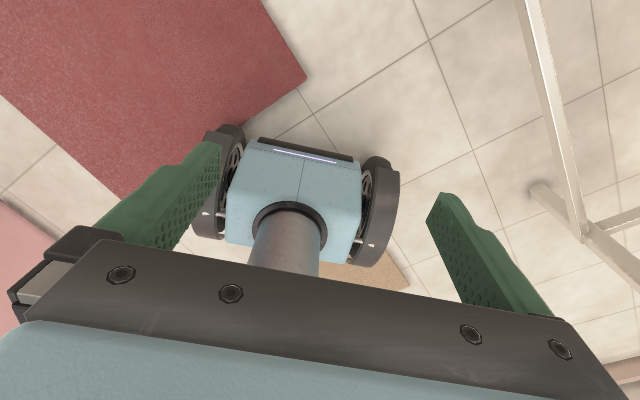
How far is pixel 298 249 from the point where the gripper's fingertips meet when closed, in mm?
480

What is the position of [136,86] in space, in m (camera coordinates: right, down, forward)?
(-0.572, -0.354, 0.924)

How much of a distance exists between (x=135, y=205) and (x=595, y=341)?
7.381ft

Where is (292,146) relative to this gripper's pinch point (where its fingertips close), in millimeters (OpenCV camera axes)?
(-87, -151, 727)

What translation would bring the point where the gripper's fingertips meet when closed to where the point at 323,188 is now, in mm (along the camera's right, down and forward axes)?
(4, -23, 634)

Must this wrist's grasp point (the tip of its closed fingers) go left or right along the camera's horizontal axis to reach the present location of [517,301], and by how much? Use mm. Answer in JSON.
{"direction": "right", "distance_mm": 58}

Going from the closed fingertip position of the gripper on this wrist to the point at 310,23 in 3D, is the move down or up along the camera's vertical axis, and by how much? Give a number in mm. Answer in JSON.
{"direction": "up", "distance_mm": 495}

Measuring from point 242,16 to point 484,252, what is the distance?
92.0cm

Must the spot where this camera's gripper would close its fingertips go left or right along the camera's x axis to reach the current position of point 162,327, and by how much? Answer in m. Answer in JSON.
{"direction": "left", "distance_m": 0.032}

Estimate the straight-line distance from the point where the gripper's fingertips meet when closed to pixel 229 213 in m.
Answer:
0.643

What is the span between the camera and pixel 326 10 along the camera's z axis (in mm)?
826

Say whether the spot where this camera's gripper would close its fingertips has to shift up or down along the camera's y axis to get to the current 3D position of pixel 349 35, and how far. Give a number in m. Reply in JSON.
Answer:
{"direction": "up", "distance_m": 0.468}

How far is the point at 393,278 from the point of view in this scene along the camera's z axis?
4.397ft

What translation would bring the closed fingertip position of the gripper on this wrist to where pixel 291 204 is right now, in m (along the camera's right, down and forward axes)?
(-0.075, 0.019, 0.569)

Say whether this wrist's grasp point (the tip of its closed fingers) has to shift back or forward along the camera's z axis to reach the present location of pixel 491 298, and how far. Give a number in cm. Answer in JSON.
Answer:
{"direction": "back", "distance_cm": 5.2}

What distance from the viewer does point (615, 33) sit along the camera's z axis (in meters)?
0.834

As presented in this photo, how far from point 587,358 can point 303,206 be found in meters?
0.667

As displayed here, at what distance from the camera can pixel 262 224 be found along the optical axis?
0.720 metres

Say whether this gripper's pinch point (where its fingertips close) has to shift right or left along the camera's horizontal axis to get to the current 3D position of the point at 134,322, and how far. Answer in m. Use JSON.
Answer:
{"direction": "left", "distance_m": 0.036}

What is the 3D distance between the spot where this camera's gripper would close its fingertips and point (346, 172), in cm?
69.4
